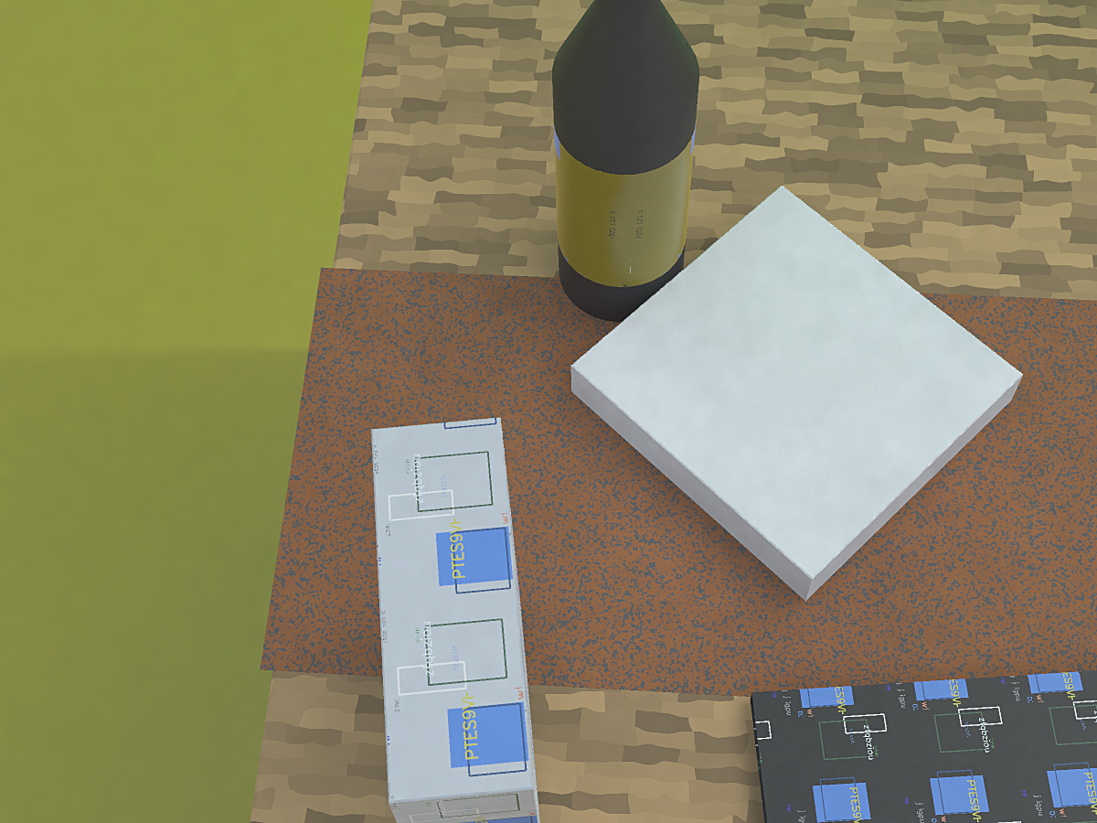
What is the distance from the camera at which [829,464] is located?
92.7cm

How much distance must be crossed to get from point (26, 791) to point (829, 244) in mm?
1020

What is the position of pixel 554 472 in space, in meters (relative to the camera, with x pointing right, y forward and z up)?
(0.003, 0.965, -0.035)

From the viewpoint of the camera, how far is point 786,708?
0.884 m

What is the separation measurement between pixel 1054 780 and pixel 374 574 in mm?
378

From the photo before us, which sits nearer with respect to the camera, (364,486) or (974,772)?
(974,772)

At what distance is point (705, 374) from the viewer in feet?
3.134

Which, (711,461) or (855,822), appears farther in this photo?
(711,461)

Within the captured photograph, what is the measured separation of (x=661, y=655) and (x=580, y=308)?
224 mm

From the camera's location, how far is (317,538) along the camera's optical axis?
0.949 metres

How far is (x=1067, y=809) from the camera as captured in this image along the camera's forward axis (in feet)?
2.806

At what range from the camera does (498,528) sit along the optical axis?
0.705m

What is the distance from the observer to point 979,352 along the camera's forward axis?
3.141ft

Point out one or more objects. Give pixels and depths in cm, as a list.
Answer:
- box (452, 627): 68.5 cm

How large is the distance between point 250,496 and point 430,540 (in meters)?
1.081

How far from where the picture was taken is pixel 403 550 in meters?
0.701

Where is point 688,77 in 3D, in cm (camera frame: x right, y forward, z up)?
(7.1, 84.9, 16.9)

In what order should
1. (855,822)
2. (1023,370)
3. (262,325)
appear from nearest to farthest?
(855,822) < (1023,370) < (262,325)
